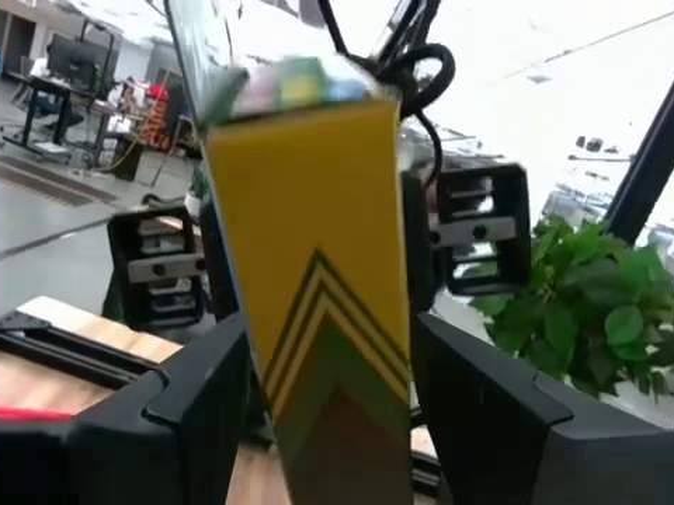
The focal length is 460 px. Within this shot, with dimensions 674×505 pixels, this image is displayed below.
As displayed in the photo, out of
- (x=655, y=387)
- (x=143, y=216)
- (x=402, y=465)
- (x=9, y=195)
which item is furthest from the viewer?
(x=9, y=195)

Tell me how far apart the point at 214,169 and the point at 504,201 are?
0.600ft

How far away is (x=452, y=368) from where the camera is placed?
0.084 m

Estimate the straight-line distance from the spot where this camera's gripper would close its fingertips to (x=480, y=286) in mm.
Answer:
122

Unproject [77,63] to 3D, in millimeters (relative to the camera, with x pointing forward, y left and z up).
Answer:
(4909, 2943, 2149)

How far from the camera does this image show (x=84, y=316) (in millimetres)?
756

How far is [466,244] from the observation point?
0.224 m

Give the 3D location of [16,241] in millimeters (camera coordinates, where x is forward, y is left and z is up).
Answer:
(3004, 2264, 75)

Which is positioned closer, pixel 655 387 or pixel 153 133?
pixel 655 387

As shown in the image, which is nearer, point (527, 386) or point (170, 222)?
point (527, 386)

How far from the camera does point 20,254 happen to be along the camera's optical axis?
2.867 m

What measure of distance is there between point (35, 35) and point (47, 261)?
11.536 ft

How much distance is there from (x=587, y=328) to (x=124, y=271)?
15.71 inches

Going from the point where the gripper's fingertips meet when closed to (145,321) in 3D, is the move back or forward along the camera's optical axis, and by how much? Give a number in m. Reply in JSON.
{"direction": "forward", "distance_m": 0.111}

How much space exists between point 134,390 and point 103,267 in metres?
3.544

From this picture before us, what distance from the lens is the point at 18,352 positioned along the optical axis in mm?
605

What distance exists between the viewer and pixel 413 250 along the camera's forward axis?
0.212 metres

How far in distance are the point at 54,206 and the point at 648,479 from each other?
477.8 cm

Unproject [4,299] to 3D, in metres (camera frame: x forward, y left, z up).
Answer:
(2.309, 1.808, -0.256)

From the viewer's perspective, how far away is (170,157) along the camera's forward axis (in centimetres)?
546.4

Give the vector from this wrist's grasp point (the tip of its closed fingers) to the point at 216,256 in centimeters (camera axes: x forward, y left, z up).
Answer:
(6.9, 4.9, 1.9)

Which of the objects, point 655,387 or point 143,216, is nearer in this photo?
point 143,216

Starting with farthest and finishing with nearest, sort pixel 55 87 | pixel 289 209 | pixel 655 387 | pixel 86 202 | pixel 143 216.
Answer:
pixel 55 87, pixel 86 202, pixel 655 387, pixel 143 216, pixel 289 209

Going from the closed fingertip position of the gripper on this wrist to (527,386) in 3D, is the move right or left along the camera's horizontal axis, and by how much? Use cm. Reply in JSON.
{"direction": "right", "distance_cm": 2.8}

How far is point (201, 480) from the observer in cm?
6.4

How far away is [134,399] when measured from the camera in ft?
0.202

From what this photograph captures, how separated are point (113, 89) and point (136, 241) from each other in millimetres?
5757
